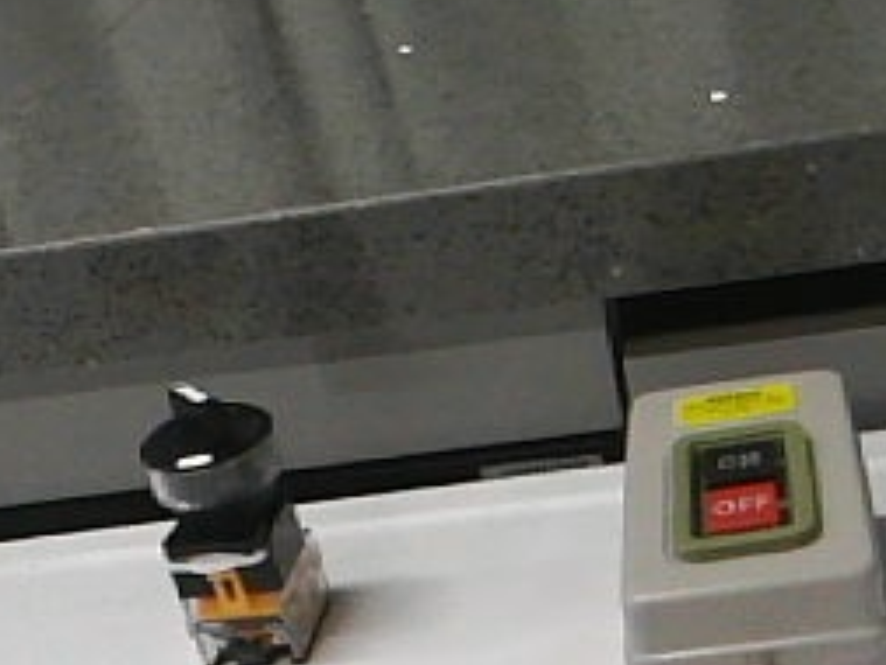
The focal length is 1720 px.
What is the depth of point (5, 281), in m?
0.500
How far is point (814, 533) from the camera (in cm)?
37.7
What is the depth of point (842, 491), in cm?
39.2
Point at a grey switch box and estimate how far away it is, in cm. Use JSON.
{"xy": [761, 631], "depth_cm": 37.2}
